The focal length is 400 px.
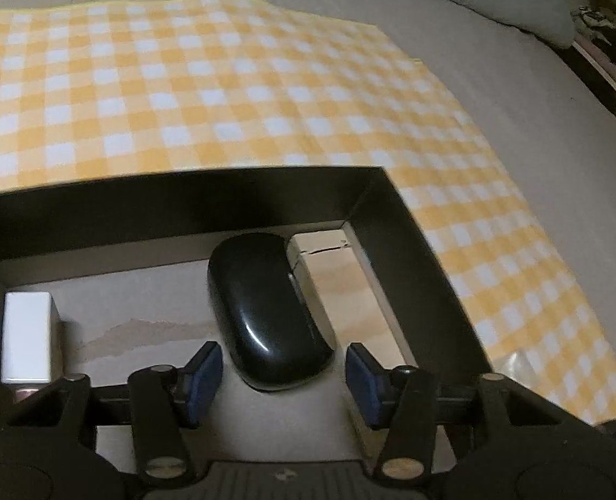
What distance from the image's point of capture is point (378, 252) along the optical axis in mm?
214

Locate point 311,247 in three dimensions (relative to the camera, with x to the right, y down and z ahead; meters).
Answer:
(0.002, -0.001, 0.220)

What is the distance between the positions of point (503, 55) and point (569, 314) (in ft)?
2.17

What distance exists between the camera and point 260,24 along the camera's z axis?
0.36 m

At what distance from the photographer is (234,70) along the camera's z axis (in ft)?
1.03

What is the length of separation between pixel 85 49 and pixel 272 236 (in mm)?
244

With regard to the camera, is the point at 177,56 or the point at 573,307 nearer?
the point at 177,56

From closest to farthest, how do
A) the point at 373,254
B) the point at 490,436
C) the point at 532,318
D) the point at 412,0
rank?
the point at 490,436 < the point at 373,254 < the point at 532,318 < the point at 412,0

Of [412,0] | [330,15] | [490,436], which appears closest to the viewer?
[490,436]

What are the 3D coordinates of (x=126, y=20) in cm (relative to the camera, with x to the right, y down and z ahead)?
(-16.9, -22.2, 30.8)

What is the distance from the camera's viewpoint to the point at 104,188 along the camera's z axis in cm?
14.2

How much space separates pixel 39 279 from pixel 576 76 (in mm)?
1437

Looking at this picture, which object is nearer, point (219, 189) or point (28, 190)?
point (28, 190)

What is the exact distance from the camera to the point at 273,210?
0.20 m

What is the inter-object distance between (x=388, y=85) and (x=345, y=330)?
0.32m

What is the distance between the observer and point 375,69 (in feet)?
1.40

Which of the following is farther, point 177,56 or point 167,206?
point 177,56

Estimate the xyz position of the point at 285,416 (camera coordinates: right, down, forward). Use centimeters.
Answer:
(-1.0, 7.9, 18.1)

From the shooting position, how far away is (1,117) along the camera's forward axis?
8.15 inches

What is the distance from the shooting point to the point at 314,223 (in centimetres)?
22.4

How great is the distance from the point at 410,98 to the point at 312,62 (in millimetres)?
122

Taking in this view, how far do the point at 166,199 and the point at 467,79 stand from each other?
540 millimetres

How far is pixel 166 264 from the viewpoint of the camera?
7.78 inches
